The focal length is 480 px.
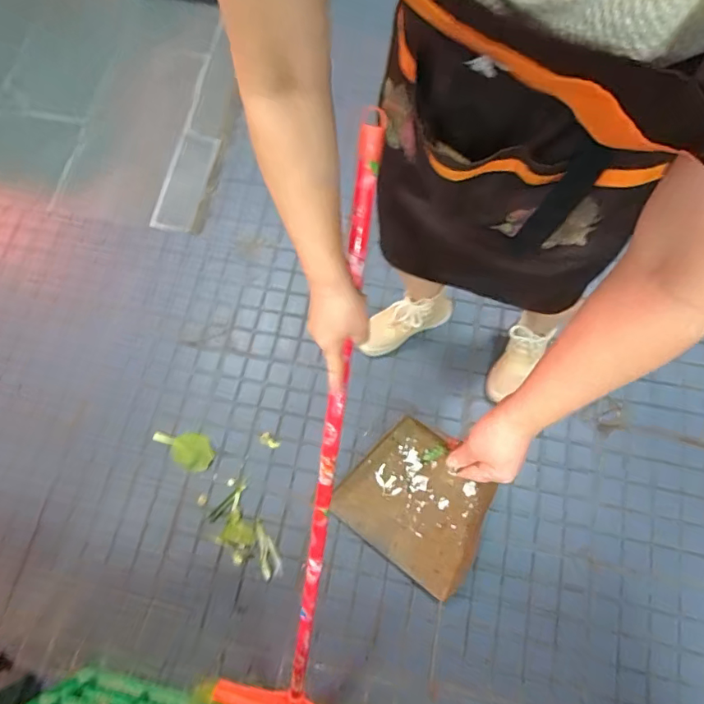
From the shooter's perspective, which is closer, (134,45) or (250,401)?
(250,401)

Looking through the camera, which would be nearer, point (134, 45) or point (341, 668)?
point (341, 668)

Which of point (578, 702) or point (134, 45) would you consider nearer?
point (578, 702)

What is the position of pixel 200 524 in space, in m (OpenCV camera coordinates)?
(-0.348, 0.390, 1.120)

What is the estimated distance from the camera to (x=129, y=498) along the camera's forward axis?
1.141 metres

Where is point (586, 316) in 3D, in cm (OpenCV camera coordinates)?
(18.3, -2.9, 37.2)

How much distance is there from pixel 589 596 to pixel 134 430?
3.607 feet

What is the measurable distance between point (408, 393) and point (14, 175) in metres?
1.337

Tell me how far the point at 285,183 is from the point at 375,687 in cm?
101.6

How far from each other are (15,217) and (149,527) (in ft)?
3.225

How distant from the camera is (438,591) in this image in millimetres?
1046

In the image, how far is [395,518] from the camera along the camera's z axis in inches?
43.48

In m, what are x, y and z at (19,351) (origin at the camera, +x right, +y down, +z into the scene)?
(-0.875, -0.006, 1.260)

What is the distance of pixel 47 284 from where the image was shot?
1.320 m

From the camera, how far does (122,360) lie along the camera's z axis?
1253 millimetres

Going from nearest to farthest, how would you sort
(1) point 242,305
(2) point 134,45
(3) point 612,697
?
(3) point 612,697
(1) point 242,305
(2) point 134,45

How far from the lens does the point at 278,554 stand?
3.577ft

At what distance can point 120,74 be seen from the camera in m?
1.466

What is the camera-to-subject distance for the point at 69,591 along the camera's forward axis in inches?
42.99

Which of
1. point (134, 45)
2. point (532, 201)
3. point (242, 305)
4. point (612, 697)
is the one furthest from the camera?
point (134, 45)

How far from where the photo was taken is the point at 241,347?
1259 mm

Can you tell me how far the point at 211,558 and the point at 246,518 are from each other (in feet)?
0.357

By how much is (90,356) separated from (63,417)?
165 millimetres
